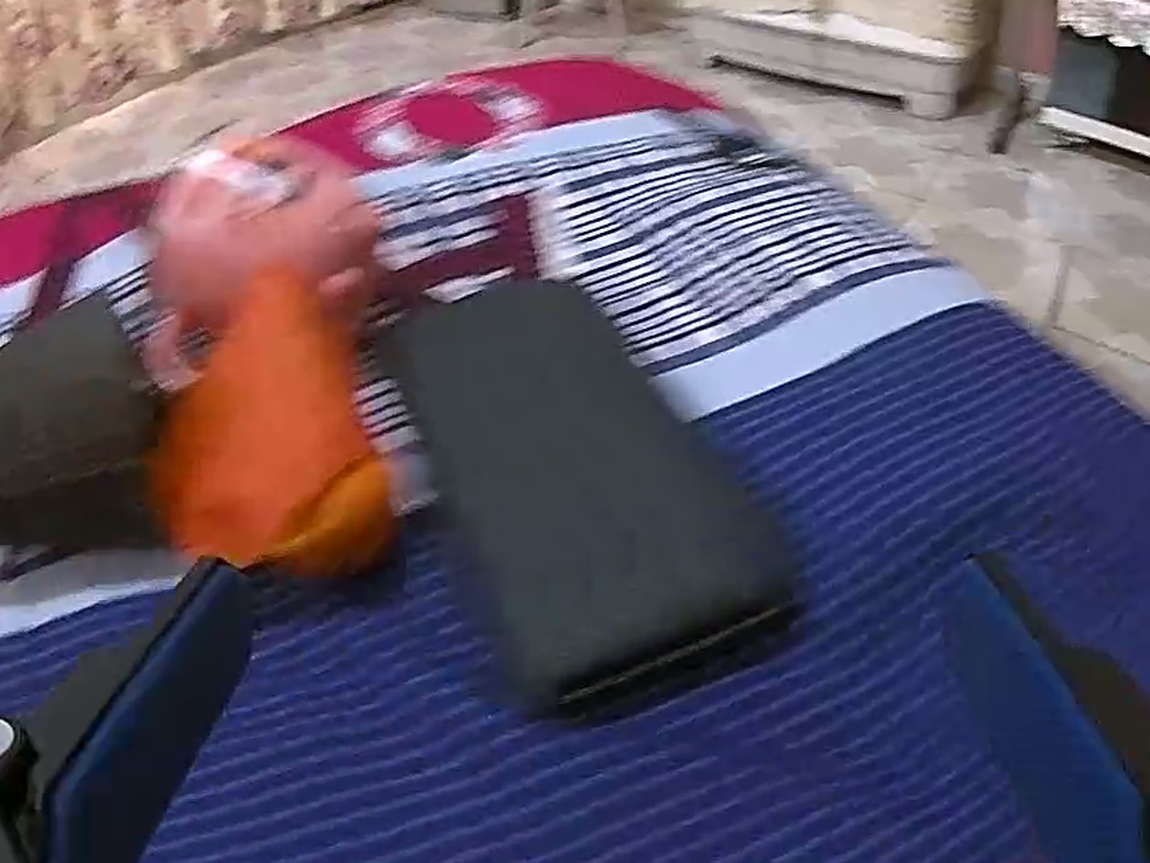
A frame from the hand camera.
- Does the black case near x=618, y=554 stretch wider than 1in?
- yes
